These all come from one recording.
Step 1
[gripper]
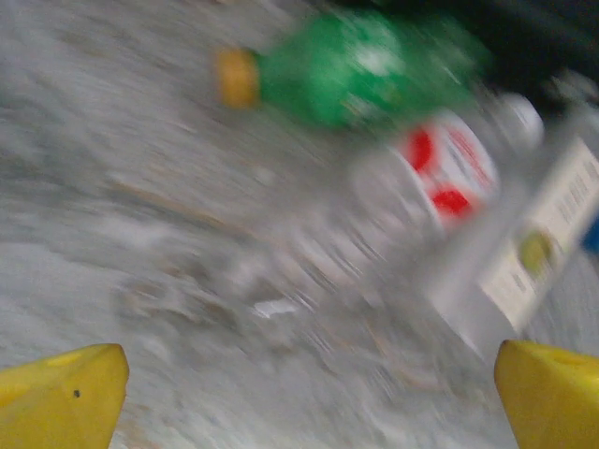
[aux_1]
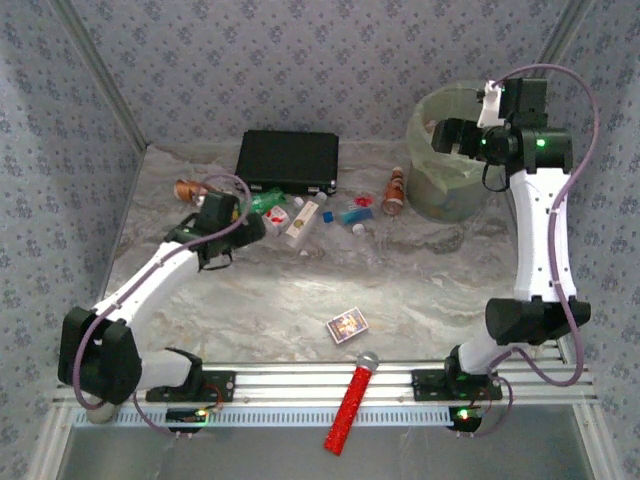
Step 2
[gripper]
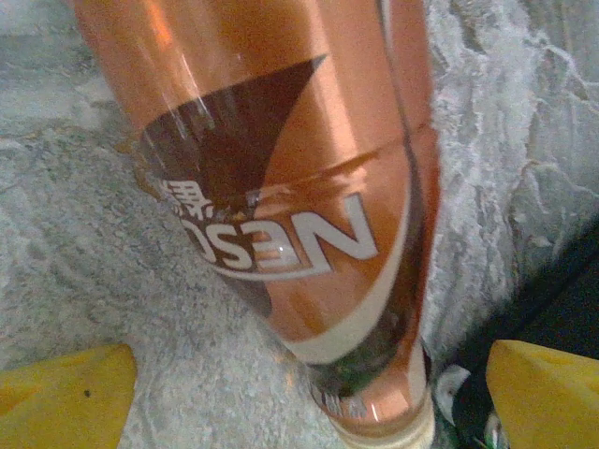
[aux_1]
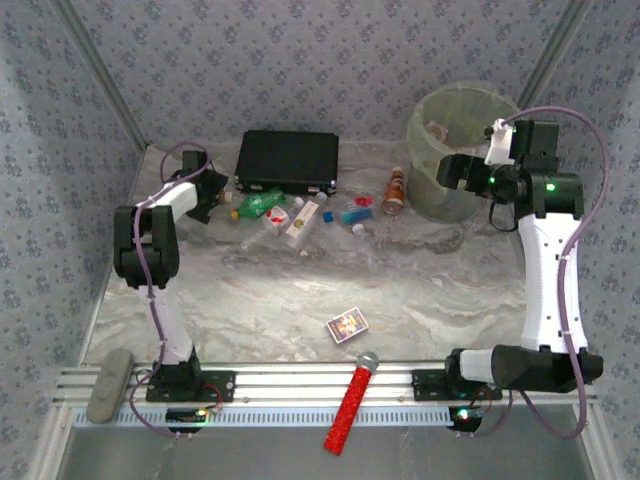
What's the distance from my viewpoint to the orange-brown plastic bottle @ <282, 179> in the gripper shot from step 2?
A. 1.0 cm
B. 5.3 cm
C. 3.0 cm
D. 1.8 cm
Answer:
B.
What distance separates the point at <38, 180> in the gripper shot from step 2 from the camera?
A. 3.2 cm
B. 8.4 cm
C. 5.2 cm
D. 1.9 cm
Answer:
B.
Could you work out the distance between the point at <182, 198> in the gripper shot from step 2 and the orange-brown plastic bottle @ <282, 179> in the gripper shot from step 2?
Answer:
1.9 cm.
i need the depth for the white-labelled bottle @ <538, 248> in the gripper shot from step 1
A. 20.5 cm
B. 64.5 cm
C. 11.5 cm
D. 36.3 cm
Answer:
A.
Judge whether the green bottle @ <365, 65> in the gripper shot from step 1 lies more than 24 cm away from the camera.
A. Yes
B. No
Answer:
B.
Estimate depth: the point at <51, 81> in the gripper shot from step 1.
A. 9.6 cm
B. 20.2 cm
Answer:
B.
